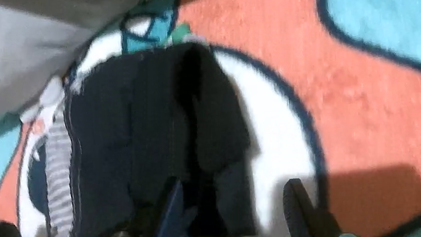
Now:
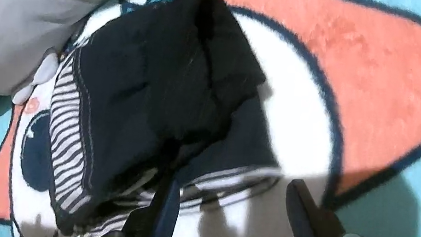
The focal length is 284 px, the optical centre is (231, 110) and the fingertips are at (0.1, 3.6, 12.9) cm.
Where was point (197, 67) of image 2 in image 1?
[179, 131]
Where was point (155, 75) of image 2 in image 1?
[139, 135]
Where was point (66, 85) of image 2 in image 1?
[59, 130]
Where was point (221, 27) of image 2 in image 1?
[209, 83]
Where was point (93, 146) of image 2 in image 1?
[81, 198]
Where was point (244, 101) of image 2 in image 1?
[228, 165]
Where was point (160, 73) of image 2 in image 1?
[143, 134]
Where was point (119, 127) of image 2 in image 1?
[105, 183]
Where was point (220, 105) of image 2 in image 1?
[201, 172]
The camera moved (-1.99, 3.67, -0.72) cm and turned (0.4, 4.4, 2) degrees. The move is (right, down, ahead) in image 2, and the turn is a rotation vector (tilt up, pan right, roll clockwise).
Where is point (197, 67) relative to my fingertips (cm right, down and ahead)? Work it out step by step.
Same point in image 1: (179, 131)
Lens distortion: small
Corrected for the turn = (179, 131) rotated by (-0.4, -4.4, -2) degrees = (157, 136)
Parallax in y = 136 − 67 = 69 px
Pixels from centre = 136 − 110 = 26 px
Depth = (focal length × move down − pixels from centre × move ahead) / parallax = (284 × 3.67 − 26 × (-0.72)) / 69 = (1042.28 − (-18.72)) / 69 = 1061 / 69 = 15.4 cm
Right of the camera = (x − centre x) × depth / focal length = (197 − 231) × 15.4 / 284 = -1.8 cm
Down from the camera = (y − centre y) × depth / focal length = (67 − 110) × 15.4 / 284 = -2.3 cm
Offset = (right, down, depth) − fingertips = (-1.8, -2.3, 15.4) − (0.1, 3.6, 12.9) = (-1.9, -5.9, 2.5) cm
If I closed now, would that point be between the fingertips? no
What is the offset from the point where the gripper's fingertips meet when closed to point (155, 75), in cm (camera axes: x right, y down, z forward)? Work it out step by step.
Same point in image 1: (139, 135)
Lens distortion: small
Corrected for the turn = (139, 135) rotated by (-0.4, -4.4, -2) degrees = (115, 141)
Parallax in y = 141 − 75 = 66 px
Pixels from centre = 141 − 110 = 31 px
Depth = (focal length × move down − pixels from centre × move ahead) / parallax = (284 × 3.67 − 31 × (-0.72)) / 66 = (1042.28 − (-22.32)) / 66 = 1064.6 / 66 = 16.1 cm
Right of the camera = (x − centre x) × depth / focal length = (155 − 231) × 16.1 / 284 = -4.3 cm
Down from the camera = (y − centre y) × depth / focal length = (75 − 110) × 16.1 / 284 = -2.0 cm
Offset = (right, down, depth) − fingertips = (-4.3, -2.0, 16.1) − (0.1, 3.6, 12.9) = (-4.4, -5.6, 3.2) cm
If I closed now, would that point be between the fingertips? no
